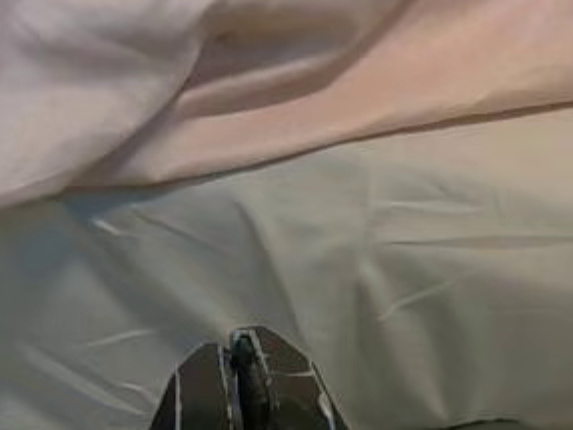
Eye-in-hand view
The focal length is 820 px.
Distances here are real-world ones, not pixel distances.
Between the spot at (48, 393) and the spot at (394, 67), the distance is 24.7 centimeters.
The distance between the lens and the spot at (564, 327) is 38.2 centimeters.
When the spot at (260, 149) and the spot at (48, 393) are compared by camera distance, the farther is the spot at (48, 393).
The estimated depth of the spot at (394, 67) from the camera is 37.4 centimeters.
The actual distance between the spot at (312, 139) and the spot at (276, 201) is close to 3.1 centimeters.
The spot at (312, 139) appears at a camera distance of 35.9 centimeters.
